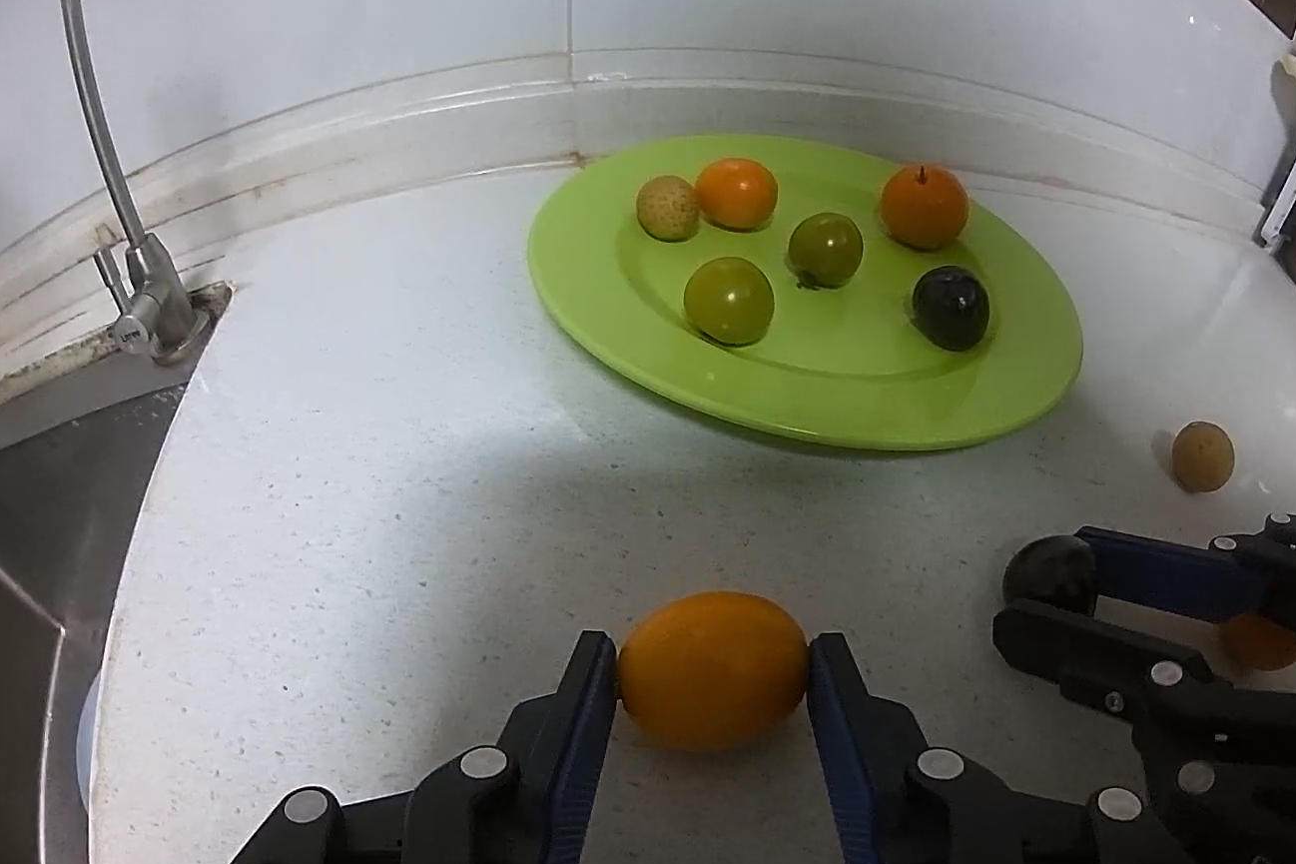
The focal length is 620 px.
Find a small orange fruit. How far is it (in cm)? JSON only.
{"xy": [715, 669], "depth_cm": 10.6}
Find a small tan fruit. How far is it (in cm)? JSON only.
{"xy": [665, 205], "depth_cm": 22.2}
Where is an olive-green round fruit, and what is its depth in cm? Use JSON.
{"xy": [826, 246], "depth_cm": 20.8}
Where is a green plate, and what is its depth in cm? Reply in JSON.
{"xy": [843, 372], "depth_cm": 19.3}
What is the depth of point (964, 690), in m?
0.136
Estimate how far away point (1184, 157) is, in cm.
36.8
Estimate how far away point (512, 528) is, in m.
0.154
